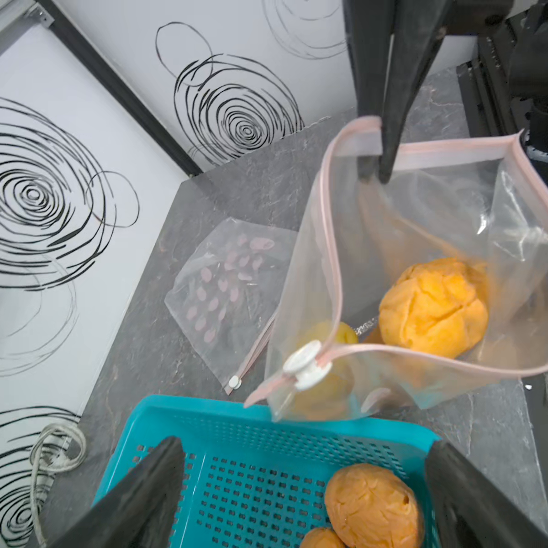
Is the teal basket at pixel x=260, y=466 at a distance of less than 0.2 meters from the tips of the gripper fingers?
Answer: No
